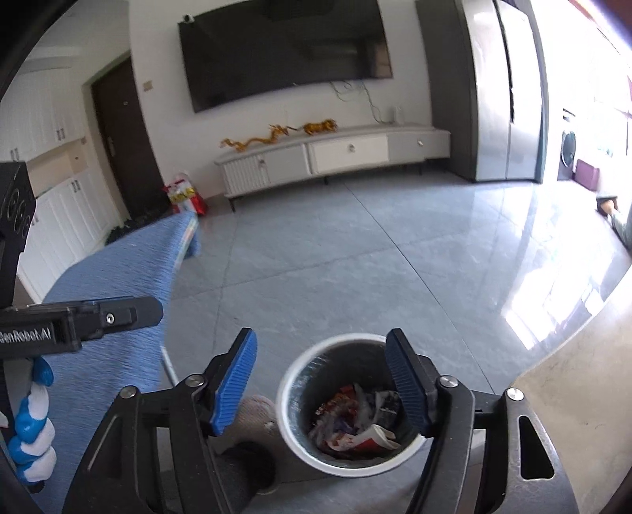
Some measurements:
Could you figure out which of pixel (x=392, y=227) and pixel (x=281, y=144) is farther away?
Pixel (x=281, y=144) is deeper.
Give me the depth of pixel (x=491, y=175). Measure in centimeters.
147 cm, roughly.
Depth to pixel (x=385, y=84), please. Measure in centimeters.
It's about 151 cm away.
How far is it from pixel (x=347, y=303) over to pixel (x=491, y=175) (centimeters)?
Straight line: 165 cm.
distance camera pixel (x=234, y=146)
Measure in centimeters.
The depth is 155 cm.
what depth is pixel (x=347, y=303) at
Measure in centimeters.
83 cm.
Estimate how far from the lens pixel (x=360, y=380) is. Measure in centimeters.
47 cm from the camera.
